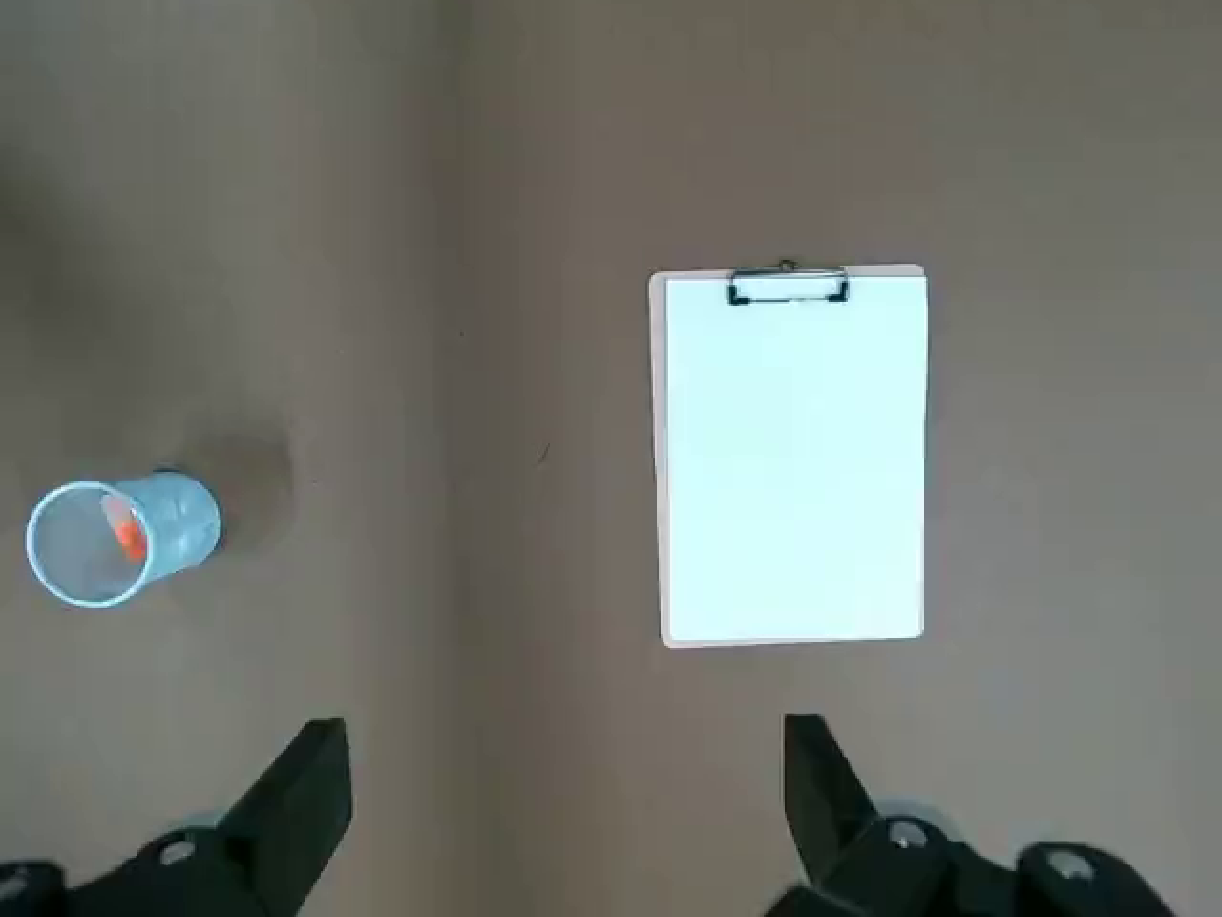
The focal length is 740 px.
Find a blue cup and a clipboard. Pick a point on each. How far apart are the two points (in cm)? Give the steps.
Blue cup: pixel (100, 539), depth: about 56.1 cm
Clipboard: pixel (791, 371), depth: about 60.0 cm
Offset across the image: about 55.3 cm
Depth offset = 60.0 - 56.1 = 3.9 cm
Distance = sqrt(offset across the image^2 + depth offset^2) = sqrt(55.3^2 + 3.9^2) = 55.4 cm
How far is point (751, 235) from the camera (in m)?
0.590
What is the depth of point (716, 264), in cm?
59.2
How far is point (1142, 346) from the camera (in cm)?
59.9
